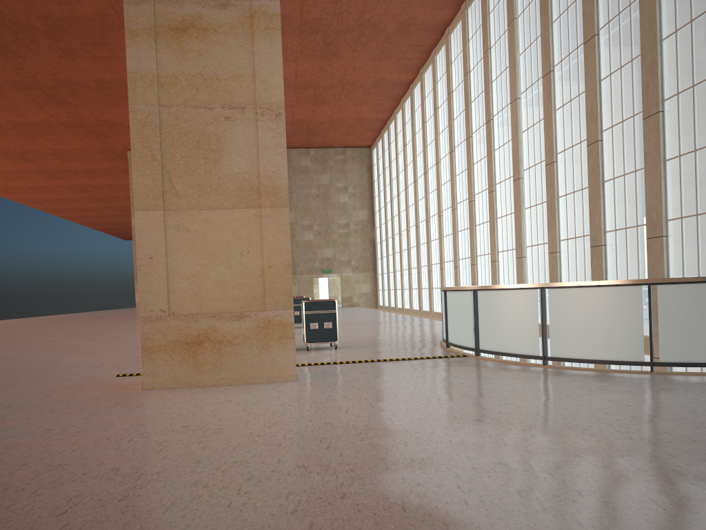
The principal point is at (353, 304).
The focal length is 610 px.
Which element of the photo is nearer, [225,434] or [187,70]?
[225,434]

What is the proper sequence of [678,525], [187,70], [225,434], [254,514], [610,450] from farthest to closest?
[187,70]
[225,434]
[610,450]
[254,514]
[678,525]

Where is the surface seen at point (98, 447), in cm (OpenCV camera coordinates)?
(-312, 174, 748)

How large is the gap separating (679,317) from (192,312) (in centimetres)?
924

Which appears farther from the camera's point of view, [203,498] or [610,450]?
[610,450]

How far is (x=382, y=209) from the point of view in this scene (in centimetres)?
6201

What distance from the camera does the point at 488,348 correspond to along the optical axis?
14647 millimetres

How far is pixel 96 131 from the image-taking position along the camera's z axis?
5589cm

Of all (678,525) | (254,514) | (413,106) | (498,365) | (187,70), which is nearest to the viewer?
(678,525)

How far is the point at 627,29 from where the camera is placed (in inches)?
739

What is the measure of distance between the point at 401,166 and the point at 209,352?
140 feet

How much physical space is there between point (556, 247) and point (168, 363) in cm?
1685

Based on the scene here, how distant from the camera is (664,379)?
10698 millimetres

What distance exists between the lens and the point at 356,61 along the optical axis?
136ft

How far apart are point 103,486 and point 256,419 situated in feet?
9.85

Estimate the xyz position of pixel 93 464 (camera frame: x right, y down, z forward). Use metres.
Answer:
(-2.85, 1.75, 6.70)

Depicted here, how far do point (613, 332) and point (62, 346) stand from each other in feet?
70.4

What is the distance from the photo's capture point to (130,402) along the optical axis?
10641mm

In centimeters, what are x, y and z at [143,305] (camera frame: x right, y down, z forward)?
(-412, 1, 1200)

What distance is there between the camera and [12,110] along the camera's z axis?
160 feet

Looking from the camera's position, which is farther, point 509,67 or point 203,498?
point 509,67

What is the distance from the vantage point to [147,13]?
39.1 ft

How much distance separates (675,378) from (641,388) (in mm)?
1329
